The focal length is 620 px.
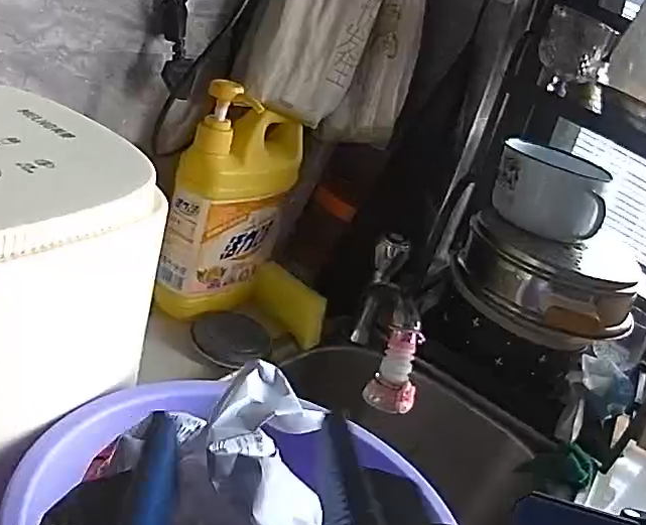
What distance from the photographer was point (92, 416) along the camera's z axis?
0.25m

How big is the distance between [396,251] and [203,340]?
0.22 metres

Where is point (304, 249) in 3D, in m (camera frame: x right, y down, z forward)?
(-0.022, -0.016, 0.759)

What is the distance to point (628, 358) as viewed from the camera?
2.345 ft

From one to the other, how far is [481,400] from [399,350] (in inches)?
6.44

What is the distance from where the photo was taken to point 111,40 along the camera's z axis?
45.6 cm

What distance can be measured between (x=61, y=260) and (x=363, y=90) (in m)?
0.49

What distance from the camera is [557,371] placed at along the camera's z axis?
2.184 ft

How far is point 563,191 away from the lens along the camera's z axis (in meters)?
0.66

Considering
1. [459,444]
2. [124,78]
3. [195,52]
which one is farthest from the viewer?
[459,444]

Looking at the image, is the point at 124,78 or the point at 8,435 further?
the point at 124,78

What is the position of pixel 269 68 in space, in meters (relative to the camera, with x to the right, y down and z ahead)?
(-0.046, -0.177, 0.544)

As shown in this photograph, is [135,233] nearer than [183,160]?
Yes

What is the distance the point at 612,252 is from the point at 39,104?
62.6 cm

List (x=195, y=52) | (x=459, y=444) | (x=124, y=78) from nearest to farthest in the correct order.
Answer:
(x=124, y=78), (x=195, y=52), (x=459, y=444)

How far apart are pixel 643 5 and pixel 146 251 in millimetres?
541

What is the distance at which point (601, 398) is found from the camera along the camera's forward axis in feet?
2.18

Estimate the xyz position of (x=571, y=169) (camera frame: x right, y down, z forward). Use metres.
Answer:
(0.287, -0.105, 0.667)

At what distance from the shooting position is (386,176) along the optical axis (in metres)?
0.72

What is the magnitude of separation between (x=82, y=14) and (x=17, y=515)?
14.62 inches

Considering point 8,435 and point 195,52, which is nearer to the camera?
point 8,435

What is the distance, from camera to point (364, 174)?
73.1cm

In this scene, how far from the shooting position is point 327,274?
2.460 ft
